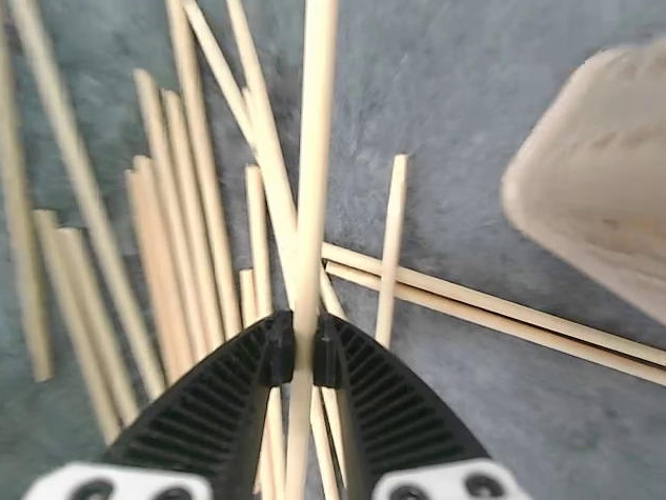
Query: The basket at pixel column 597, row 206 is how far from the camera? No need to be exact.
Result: 12 centimetres
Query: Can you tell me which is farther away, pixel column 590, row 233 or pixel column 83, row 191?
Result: pixel column 83, row 191
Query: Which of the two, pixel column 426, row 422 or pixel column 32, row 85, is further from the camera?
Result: pixel column 32, row 85
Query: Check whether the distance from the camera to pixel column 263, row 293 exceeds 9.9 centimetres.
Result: yes
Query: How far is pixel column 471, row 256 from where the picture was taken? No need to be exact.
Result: 18 centimetres
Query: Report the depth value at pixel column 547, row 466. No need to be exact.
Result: 20 centimetres
